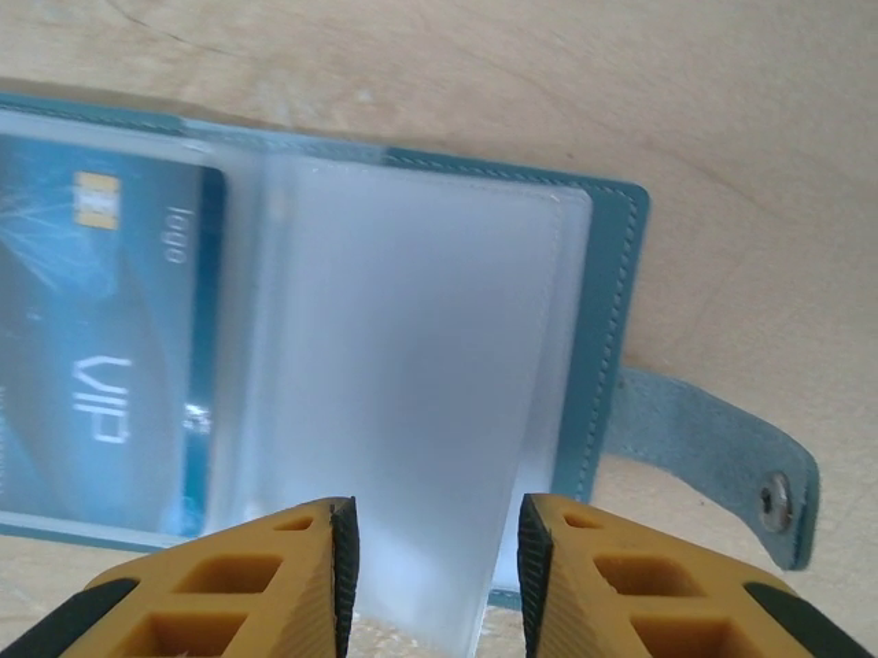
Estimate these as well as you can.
- Were the blue VIP credit card @ (103,315) and the frosted sleeve @ (413,357) swapped, would the camera then see the frosted sleeve @ (413,357) to the right or left of the blue VIP credit card @ (103,315)?
= left
- Would the blue VIP credit card @ (103,315) survive a crop that discards the left half of the image?
= no
